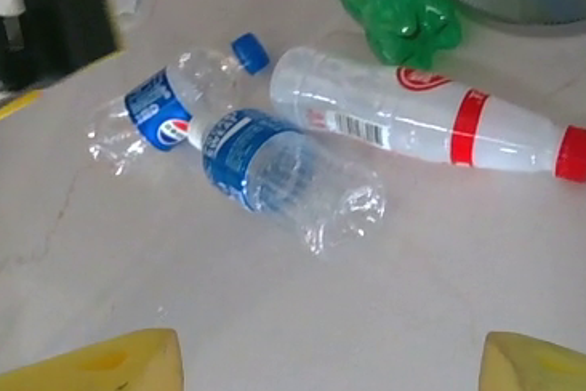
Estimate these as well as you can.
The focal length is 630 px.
To end up at the green bottle near [405, 8], should the red cap near [578, 151] be nudged left or right?
Answer:
Left
The red cap near [578, 151] won't move. To reach it, does the green bottle near [405, 8] go up or down in the image?
Answer:
Down
